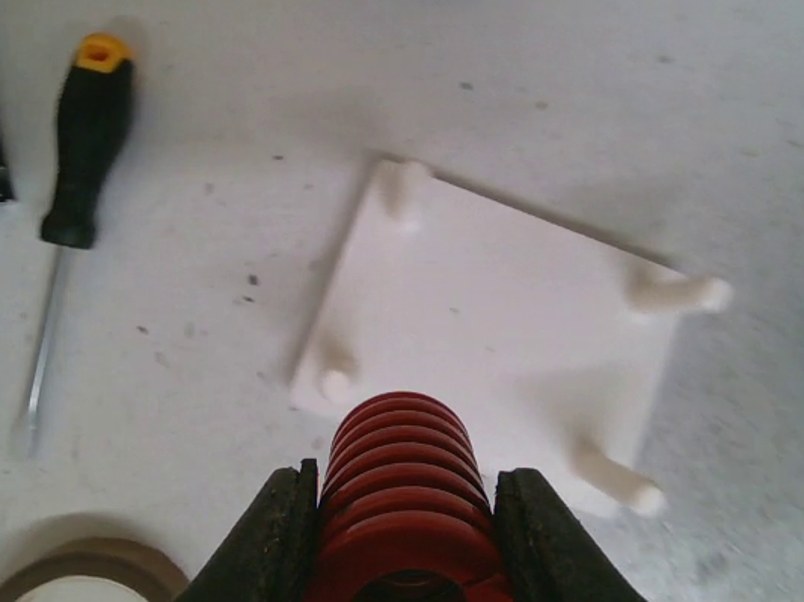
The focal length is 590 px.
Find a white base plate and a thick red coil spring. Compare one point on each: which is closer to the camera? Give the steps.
White base plate: pixel (463, 301), depth ≈ 27.1 cm
Thick red coil spring: pixel (412, 504), depth ≈ 8.3 cm
Compare the depths: 8.3 < 27.1
Closer: thick red coil spring
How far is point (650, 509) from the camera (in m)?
0.212
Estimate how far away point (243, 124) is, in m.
0.282
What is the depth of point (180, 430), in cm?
26.9
